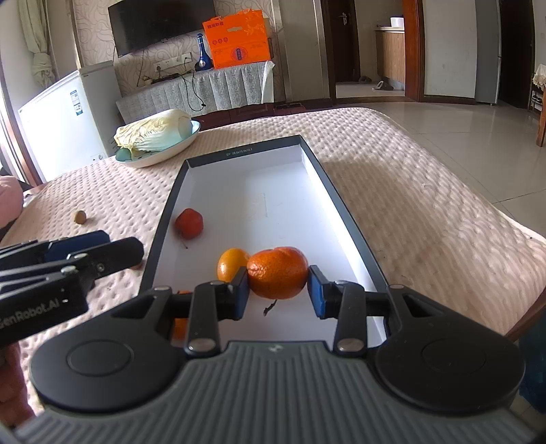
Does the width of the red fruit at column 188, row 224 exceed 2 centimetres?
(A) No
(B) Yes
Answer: B
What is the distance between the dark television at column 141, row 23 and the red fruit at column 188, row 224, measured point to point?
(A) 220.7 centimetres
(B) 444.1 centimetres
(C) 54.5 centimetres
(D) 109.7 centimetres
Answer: A
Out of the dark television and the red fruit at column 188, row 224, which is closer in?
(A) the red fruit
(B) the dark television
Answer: A
